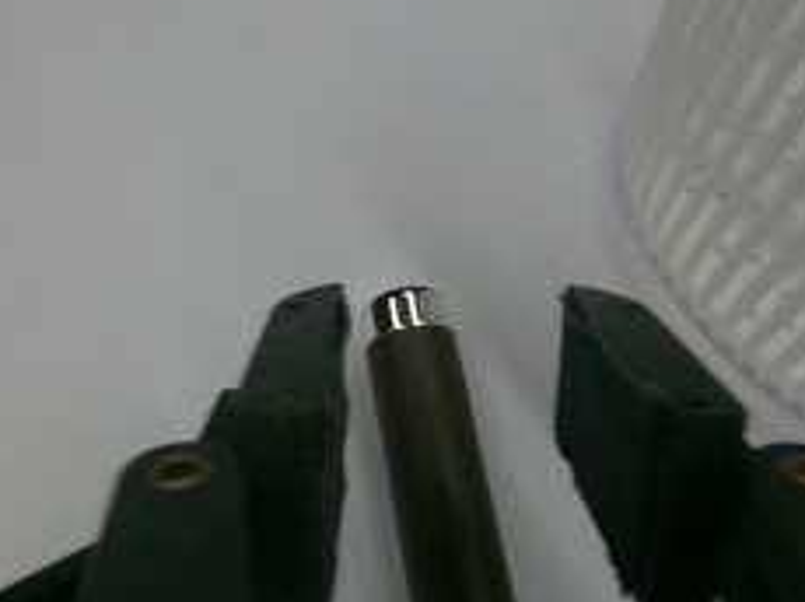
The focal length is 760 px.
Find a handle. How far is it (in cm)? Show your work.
Position in the image: (439, 477)
Endpoints: (397, 521), (490, 501)
Span in the image = √((490 − 397)² + (521 − 501)²) = 95 px
True span ≈ 1.7 cm
Distance = focal length × true span ÷ span in the image = 760 × 1.7 ÷ 95 = 13.6 cm
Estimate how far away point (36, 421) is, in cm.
16.0
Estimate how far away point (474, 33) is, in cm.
22.1
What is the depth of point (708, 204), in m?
0.154
